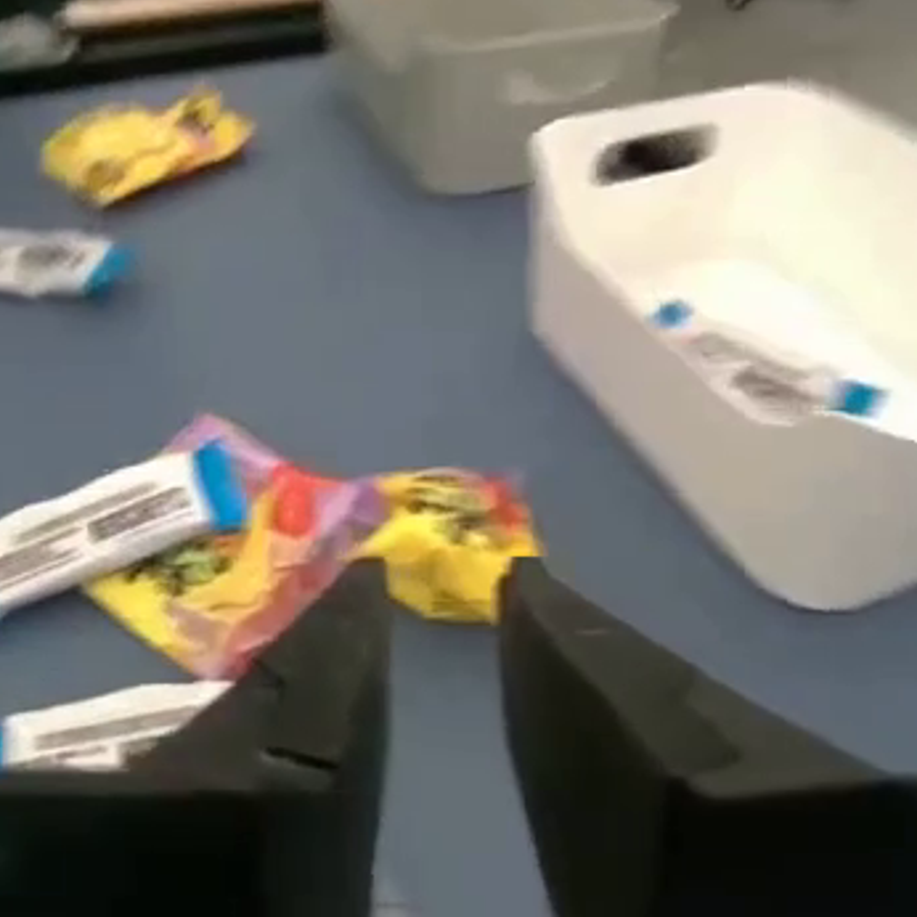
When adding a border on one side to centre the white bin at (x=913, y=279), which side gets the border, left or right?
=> Right.
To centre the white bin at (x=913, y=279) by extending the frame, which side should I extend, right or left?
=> Right.
